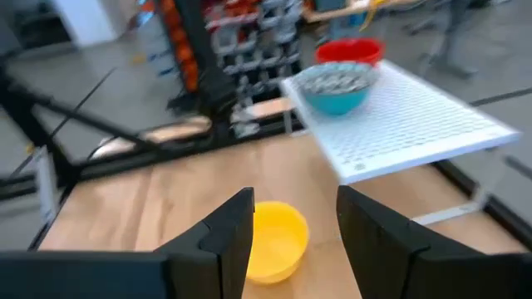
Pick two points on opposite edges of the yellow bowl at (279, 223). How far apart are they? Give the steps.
True size ~ 11.0 cm
Edges: (274, 282), (283, 203)
Size in pixels = sqrt((283 - 274)**2 + (282 - 203)**2) = 80 px
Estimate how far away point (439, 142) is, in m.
0.327
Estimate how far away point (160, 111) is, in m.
2.788
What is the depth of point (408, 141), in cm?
33.7
